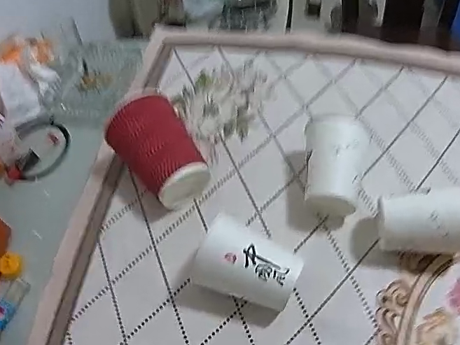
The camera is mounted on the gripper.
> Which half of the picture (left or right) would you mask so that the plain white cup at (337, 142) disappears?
right
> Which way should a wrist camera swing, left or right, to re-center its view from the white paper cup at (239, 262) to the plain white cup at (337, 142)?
right
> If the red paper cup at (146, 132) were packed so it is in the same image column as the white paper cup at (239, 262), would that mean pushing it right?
yes
